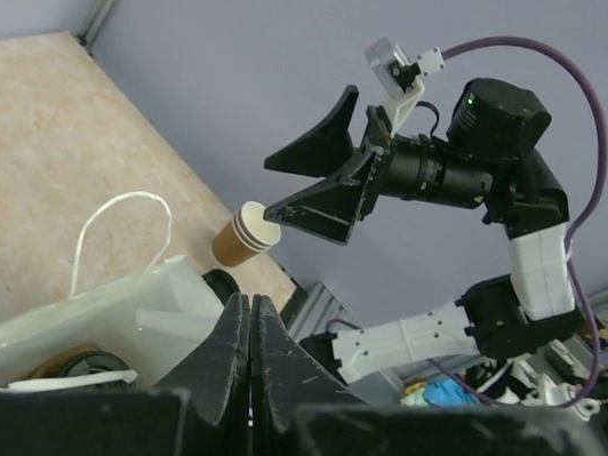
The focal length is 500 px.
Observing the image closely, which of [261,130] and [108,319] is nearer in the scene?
[108,319]

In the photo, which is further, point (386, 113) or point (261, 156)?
point (261, 156)

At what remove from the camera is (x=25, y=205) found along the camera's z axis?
0.681 meters

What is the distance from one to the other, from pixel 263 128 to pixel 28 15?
0.476 m

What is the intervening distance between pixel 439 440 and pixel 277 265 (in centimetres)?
100.0

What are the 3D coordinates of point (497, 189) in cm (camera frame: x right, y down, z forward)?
(18.4, -3.7, 49.7)

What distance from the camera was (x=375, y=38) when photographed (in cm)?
86.4

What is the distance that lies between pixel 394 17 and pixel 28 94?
632mm

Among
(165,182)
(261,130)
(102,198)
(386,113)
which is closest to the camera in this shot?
(386,113)

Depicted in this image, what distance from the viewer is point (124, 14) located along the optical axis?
0.987 meters

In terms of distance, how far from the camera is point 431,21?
82.8 cm

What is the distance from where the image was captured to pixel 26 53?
848 mm

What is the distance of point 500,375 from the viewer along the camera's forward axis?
3.479ft

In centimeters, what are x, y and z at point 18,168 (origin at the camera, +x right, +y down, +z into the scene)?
(-43.2, -9.1, 70.6)

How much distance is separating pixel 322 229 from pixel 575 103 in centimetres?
55.2

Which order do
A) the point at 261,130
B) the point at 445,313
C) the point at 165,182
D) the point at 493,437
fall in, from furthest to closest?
the point at 261,130
the point at 165,182
the point at 445,313
the point at 493,437

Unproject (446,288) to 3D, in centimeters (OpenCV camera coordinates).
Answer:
(28.0, 12.1, 101.7)

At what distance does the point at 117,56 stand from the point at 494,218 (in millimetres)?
870

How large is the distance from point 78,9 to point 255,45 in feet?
1.203

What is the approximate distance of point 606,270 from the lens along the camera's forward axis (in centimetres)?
90.7

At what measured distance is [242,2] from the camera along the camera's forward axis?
0.907 m

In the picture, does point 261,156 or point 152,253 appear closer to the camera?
point 152,253

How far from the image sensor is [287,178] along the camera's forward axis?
102.9 cm
